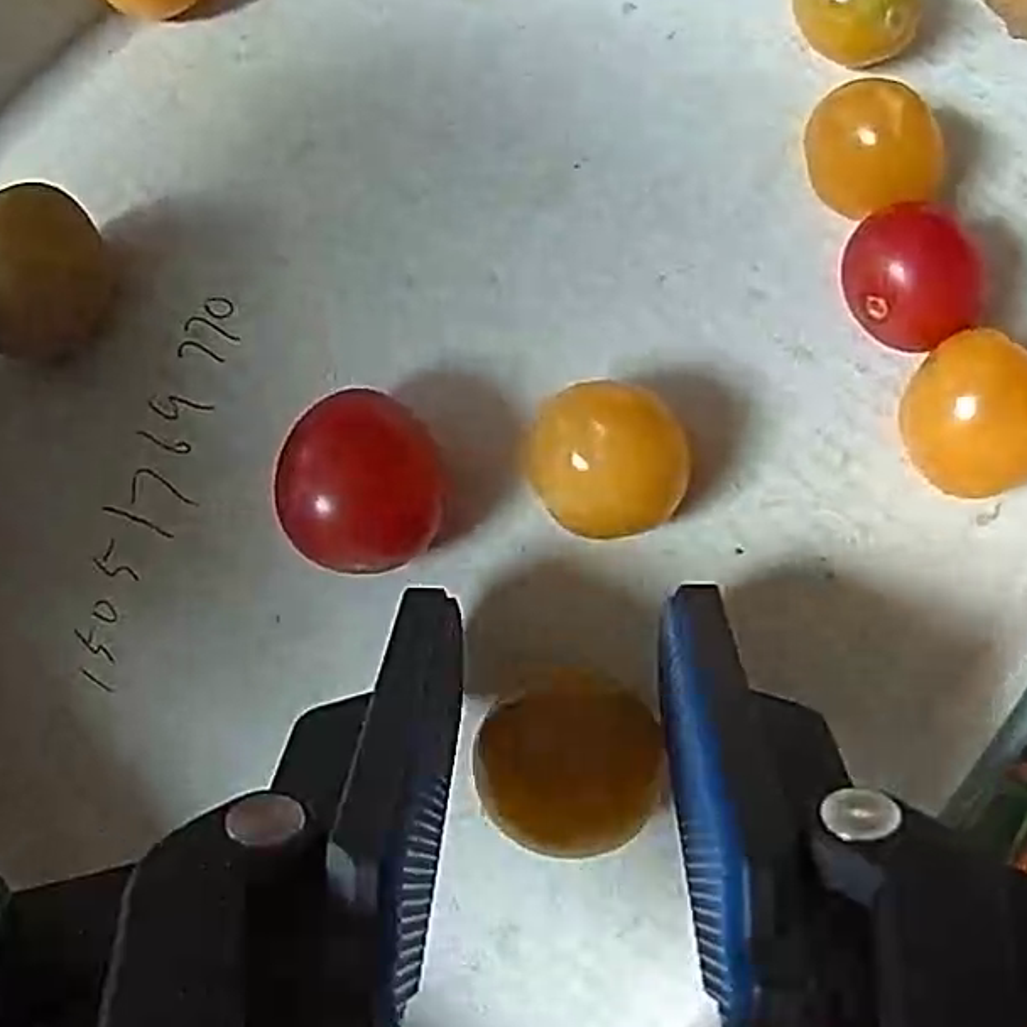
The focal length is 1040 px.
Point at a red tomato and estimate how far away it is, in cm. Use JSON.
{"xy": [358, 492], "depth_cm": 12.5}
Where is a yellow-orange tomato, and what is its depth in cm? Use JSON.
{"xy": [978, 416], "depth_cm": 12.3}
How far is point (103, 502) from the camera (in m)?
0.147
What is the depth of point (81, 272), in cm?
14.7
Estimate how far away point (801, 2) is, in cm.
16.1
